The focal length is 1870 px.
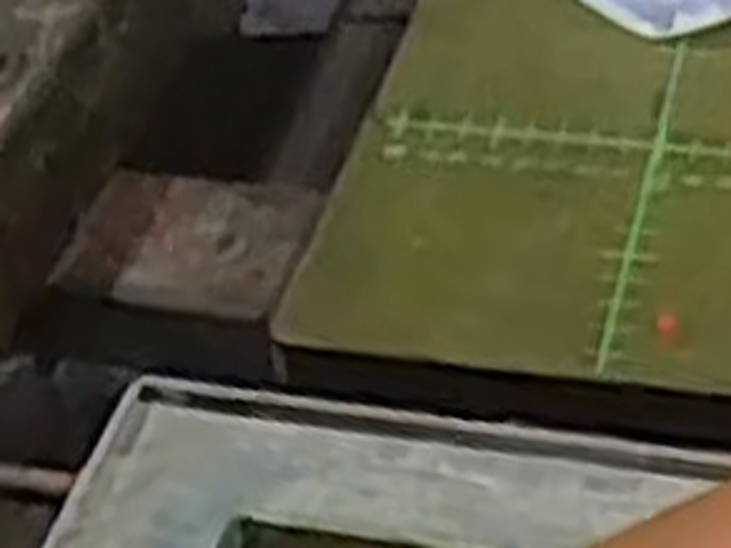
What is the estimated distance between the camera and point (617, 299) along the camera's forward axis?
509 mm

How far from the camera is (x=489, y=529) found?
0.424 meters

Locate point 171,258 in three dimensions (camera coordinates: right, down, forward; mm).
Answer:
(-58, -5, 572)

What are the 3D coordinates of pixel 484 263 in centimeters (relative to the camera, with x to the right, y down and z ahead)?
(3.4, -0.3, 52.7)

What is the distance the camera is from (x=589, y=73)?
1.952 ft

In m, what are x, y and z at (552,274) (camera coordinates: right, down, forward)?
(0.052, 0.000, 0.523)

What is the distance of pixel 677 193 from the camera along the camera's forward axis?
0.543 meters

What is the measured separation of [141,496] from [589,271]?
0.491 feet

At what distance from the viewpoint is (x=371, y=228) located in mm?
538

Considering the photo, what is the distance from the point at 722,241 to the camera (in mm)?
524

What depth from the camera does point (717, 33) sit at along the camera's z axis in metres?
0.602

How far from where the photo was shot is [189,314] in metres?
0.560

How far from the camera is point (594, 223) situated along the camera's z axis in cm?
53.6
